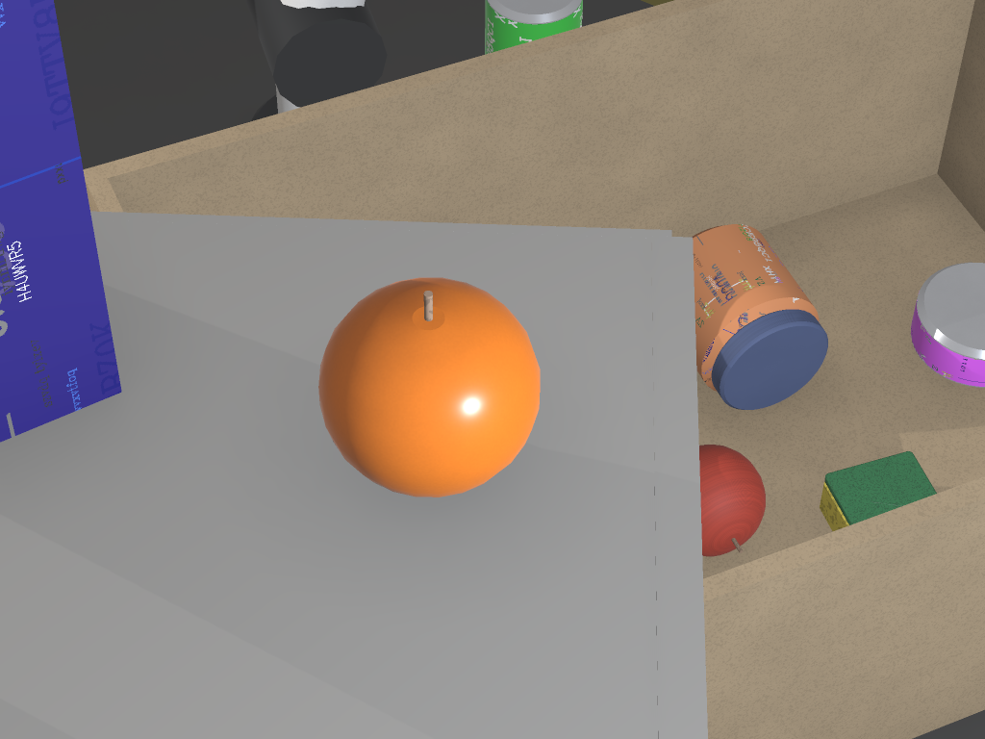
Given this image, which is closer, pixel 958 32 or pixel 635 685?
pixel 635 685

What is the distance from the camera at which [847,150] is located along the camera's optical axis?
1528 millimetres

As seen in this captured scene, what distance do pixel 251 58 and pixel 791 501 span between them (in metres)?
0.544

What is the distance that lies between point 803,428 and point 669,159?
0.192m

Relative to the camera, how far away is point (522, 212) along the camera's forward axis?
4.707 ft

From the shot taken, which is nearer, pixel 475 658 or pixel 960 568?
pixel 475 658

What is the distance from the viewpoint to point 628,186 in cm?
146.0

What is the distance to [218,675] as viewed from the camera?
639 mm

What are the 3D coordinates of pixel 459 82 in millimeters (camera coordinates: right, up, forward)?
(-19, 168, 1329)

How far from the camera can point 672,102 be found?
4.658 feet

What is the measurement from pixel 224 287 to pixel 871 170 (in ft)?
2.936

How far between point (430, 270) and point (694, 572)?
0.474 feet

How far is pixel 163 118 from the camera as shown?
1.622 meters

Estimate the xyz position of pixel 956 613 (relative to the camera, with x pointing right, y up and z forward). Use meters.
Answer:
(0.245, -0.129, 1.202)

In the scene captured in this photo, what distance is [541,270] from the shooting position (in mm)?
743

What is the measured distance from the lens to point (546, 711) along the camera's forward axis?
63.3cm

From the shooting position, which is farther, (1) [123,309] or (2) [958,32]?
(2) [958,32]
